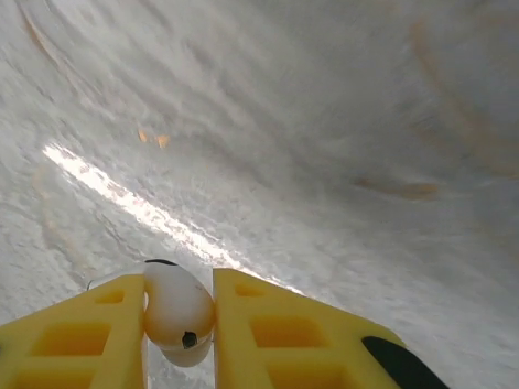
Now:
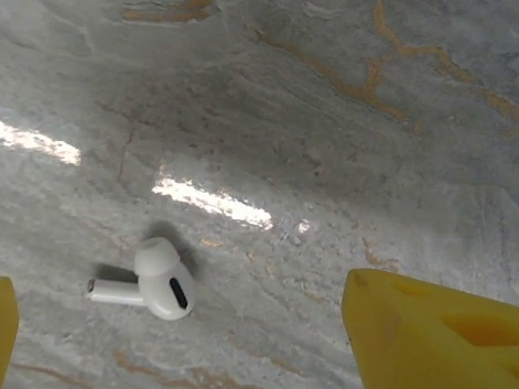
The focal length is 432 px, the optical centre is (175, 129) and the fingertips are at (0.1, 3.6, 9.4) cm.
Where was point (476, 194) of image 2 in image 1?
out of view
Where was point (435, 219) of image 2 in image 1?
out of view
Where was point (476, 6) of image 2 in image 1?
out of view
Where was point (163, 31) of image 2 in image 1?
[388, 202]
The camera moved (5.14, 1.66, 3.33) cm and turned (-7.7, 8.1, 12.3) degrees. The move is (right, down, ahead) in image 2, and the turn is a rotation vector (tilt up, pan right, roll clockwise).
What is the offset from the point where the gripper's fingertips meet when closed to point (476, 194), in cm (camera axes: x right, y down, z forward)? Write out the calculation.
Match in image 1: out of view, so can't triangulate
Depth by eye ≈ 11.1 cm
Right of the camera ≈ 7.9 cm
Down from the camera ≈ 1.7 cm
Offset = (right, down, depth) - fingertips = (7.9, 1.7, 11.1) - (0.1, 3.6, 9.4) = (7.8, -1.9, 1.7) cm
Between the fingers? no
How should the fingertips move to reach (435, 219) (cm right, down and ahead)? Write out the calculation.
Match in image 1: out of view, so can't triangulate
Depth by eye ≈ 11.4 cm
Right of the camera = (x - centre x) × depth / focal length = (435 - 175) × 11.4 / 432 = 6.9 cm
Down from the camera = (y - centre y) × depth / focal length = (219 - 129) × 11.4 / 432 = 2.4 cm
Offset = (right, down, depth) - fingertips = (6.9, 2.4, 11.4) - (0.1, 3.6, 9.4) = (6.8, -1.2, 2.0) cm
Between the fingers? no
